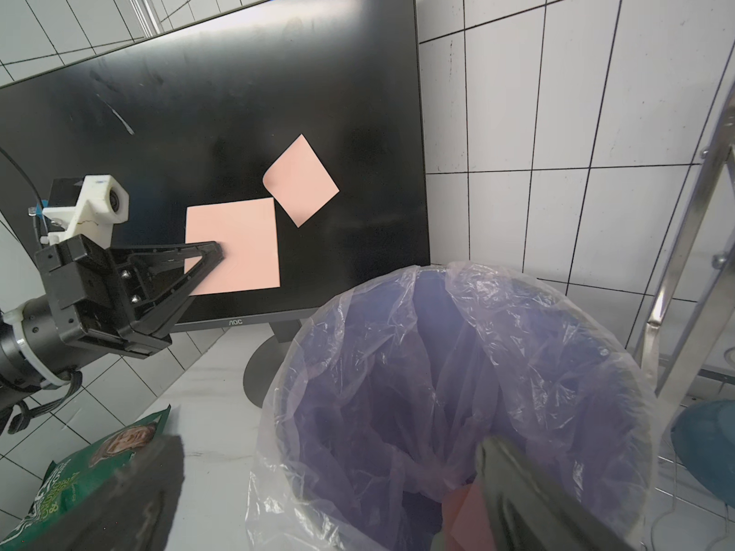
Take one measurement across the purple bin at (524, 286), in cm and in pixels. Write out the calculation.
Physical size ≈ 25.0 cm
Opposite edges: (264, 409), (652, 402)
Size in pixels = √((652 - 264)² + (409 - 402)²) = 388 px
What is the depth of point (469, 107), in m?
0.398
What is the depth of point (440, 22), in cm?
36.7
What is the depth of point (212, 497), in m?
0.482
